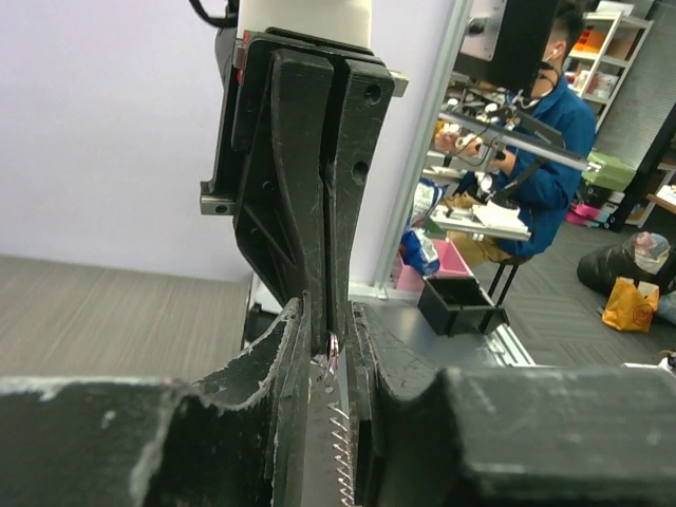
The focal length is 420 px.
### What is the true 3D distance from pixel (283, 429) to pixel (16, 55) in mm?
888mm

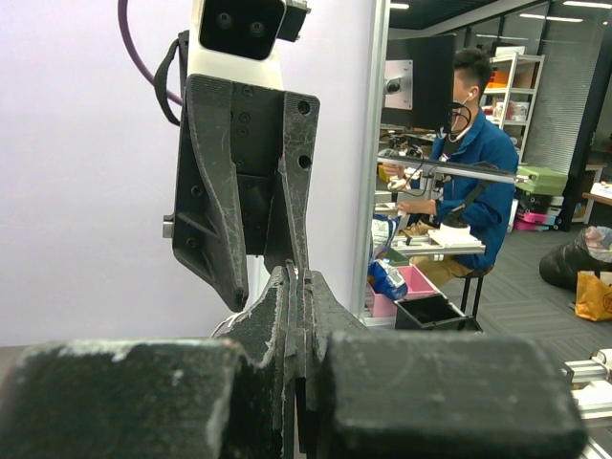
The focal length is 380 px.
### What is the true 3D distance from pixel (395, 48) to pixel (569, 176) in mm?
4330mm

